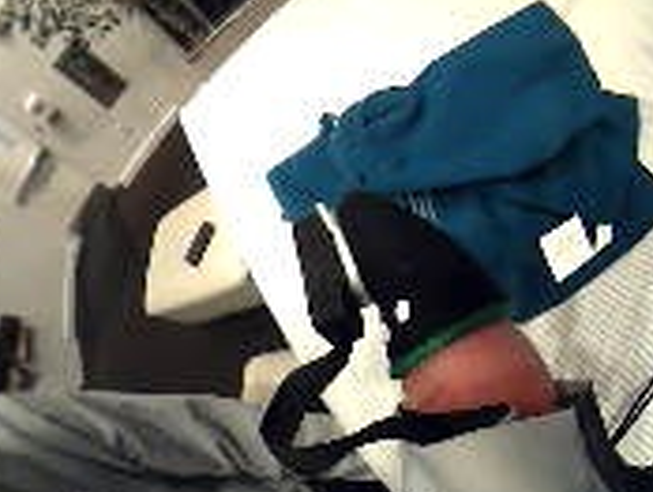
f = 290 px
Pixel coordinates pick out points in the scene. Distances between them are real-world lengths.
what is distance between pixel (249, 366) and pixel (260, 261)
about 46.9cm
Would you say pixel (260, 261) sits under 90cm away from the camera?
yep
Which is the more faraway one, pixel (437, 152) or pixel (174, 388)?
pixel (174, 388)
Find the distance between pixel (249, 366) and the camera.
about 72.7cm
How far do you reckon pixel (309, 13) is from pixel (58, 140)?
about 305.2cm
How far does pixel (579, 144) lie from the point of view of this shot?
about 19.1cm
